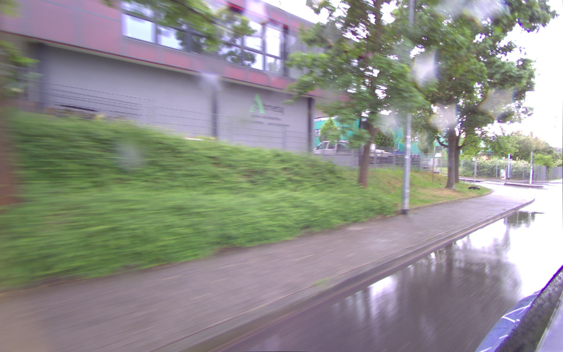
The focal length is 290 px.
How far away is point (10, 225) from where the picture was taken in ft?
11.1

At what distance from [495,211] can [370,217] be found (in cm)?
516

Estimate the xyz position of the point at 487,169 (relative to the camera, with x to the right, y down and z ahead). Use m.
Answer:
(28.05, -0.35, 38.95)

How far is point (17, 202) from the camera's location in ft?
11.9

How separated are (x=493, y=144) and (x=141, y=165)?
73.2ft

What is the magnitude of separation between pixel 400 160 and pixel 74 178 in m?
22.3

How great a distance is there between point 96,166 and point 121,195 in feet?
4.05

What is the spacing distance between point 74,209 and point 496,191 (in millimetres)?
20716

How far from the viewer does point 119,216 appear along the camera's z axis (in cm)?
401

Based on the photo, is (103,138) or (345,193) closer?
(103,138)

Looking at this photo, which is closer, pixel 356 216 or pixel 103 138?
pixel 103 138

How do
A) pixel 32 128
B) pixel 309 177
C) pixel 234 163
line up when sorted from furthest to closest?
pixel 309 177, pixel 234 163, pixel 32 128

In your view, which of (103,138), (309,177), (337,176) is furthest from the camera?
(337,176)

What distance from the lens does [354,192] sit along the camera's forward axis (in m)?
8.24

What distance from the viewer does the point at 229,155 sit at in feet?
25.8

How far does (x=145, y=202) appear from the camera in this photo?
463 cm

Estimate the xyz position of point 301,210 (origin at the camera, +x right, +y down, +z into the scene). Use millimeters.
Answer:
(498, 763, 6177)

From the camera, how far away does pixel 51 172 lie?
4666 millimetres

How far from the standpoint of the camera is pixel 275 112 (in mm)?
14604

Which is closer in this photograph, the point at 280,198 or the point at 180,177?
the point at 180,177

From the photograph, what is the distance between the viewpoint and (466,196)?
533 inches

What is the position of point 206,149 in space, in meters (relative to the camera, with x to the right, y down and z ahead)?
(-1.75, -0.55, 7.16)

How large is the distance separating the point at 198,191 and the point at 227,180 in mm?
1198
